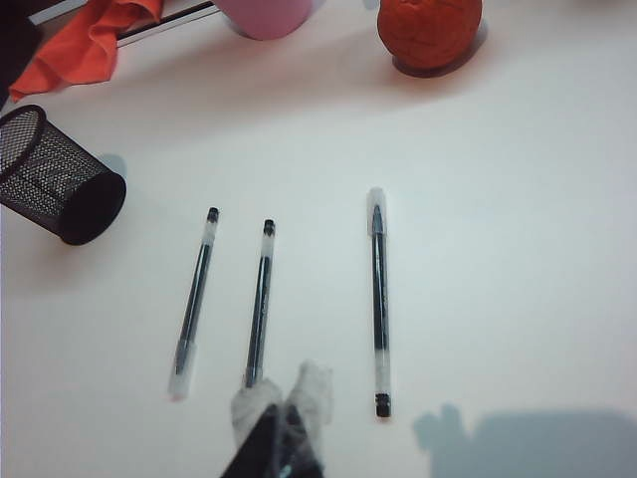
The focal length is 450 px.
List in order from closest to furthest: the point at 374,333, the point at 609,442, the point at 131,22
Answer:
the point at 609,442
the point at 374,333
the point at 131,22

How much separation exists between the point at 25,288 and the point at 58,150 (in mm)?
143

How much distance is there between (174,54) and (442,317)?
44.8cm

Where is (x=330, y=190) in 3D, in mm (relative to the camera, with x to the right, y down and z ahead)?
(5, -35, 341)

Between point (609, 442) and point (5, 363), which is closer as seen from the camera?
point (609, 442)

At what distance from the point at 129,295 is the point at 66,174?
0.128 meters

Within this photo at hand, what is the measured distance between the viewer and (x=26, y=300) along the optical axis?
1.393 feet

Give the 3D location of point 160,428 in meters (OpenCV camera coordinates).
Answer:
(-0.109, 0.127, 0.302)

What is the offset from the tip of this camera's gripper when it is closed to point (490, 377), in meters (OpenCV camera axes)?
(0.096, 0.036, 0.142)

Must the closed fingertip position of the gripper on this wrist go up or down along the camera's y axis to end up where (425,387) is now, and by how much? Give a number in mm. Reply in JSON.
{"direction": "down", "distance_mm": 45}

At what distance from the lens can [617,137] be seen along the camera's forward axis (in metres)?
0.271

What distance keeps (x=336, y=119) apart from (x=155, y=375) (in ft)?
0.788

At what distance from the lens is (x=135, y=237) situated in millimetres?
404

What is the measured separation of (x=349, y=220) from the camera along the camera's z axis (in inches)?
12.62

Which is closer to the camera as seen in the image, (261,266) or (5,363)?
(261,266)

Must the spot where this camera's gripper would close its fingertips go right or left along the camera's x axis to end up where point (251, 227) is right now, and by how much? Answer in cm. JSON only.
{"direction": "left", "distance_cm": 4.8}

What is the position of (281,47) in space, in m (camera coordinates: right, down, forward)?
(-0.043, -0.190, 0.454)

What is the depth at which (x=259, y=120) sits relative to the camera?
1.355 feet

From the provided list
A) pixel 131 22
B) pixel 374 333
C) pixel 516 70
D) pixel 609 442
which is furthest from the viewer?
pixel 131 22

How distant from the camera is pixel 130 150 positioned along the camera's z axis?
0.472m

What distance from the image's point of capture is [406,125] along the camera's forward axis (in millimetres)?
341

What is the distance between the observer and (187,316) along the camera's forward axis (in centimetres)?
33.3

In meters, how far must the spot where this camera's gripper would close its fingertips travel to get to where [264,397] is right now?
0.197

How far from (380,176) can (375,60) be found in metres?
0.124

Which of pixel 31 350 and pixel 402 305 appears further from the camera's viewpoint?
pixel 31 350

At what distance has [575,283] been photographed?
24.3 centimetres

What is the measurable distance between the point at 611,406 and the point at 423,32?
0.252 meters
